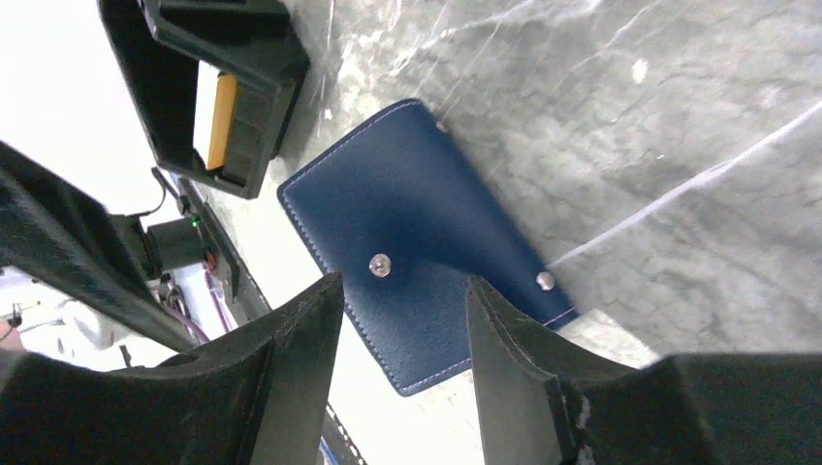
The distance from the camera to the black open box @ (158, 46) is 12.4 inches.
